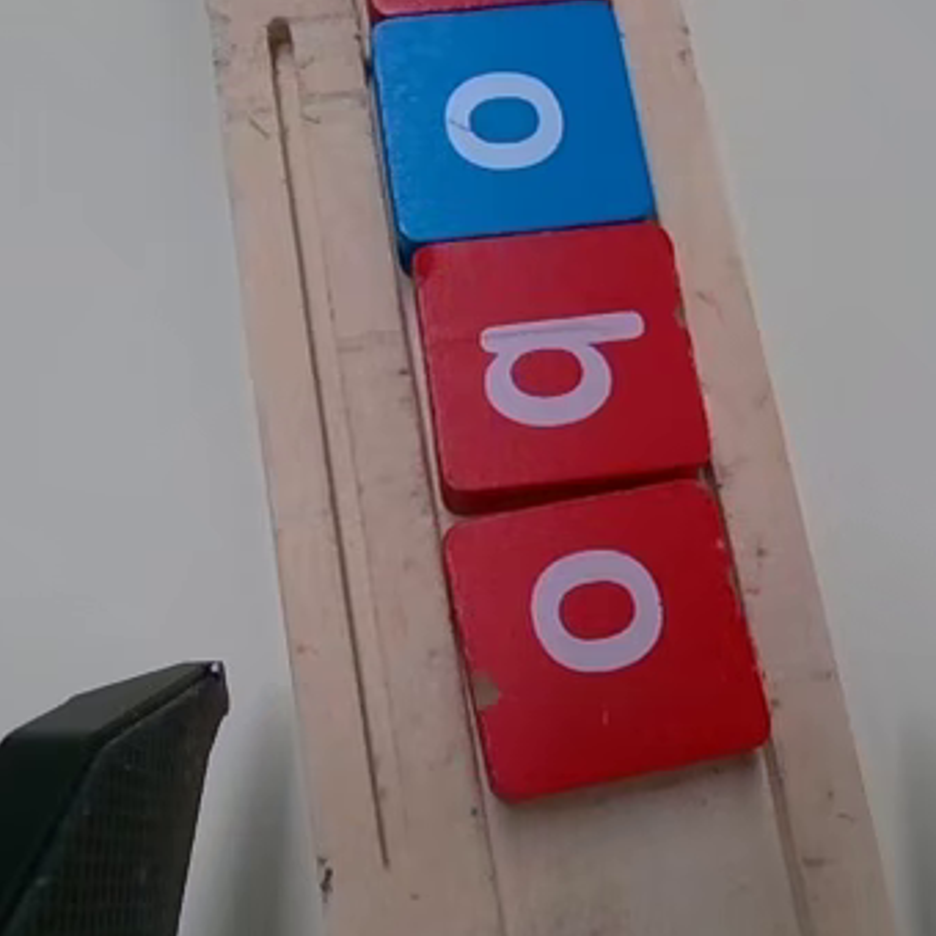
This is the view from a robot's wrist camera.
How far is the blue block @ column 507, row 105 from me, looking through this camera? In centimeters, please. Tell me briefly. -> Somewhere near 12.1cm.
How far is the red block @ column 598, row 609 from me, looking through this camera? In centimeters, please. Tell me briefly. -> Somewhere near 10.5cm.
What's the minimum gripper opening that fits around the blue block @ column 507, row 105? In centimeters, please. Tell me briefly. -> roughly 2.9cm
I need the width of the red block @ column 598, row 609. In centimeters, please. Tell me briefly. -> Close to 2.7cm.
